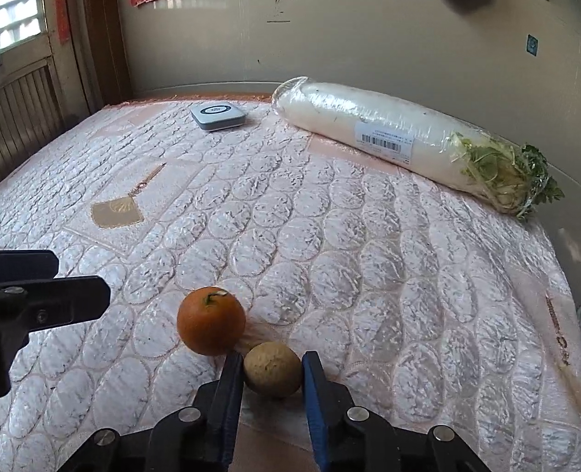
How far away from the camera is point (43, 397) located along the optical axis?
0.309 feet

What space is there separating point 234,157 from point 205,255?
0.141 m

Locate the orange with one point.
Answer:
(212, 320)

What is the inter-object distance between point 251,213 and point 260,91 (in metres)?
0.545

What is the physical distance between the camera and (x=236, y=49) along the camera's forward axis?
0.578m

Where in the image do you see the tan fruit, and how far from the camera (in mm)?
(273, 369), 99 mm

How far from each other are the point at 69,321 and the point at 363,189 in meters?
0.231

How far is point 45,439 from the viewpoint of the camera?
0.076m

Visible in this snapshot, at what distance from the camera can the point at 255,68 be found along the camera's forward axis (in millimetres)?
603

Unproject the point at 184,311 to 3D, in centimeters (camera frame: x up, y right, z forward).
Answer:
(-3.2, -4.7, 11.6)

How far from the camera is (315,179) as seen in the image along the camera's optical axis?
0.250 meters

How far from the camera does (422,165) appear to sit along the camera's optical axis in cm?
25.1

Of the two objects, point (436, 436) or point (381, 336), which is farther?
point (381, 336)

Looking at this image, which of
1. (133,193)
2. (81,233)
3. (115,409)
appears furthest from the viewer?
(133,193)

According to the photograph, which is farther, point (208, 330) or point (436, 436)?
point (208, 330)

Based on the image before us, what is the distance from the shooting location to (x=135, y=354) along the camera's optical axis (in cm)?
12.4

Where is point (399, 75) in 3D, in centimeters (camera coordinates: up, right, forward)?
(36.2, 24.0, 52.3)

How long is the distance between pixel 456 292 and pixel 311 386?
0.122 meters

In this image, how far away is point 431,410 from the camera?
0.347ft
